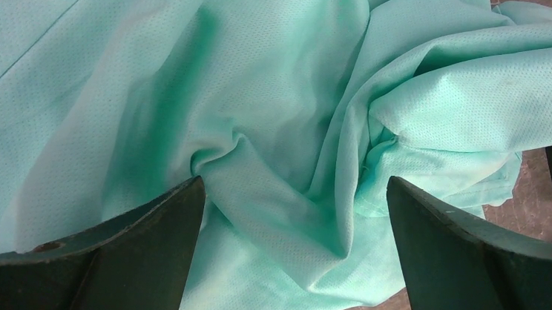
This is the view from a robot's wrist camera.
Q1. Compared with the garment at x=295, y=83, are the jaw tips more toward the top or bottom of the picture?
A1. bottom

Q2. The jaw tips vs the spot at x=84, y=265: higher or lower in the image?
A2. higher

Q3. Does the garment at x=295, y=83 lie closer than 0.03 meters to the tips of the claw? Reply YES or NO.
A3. NO

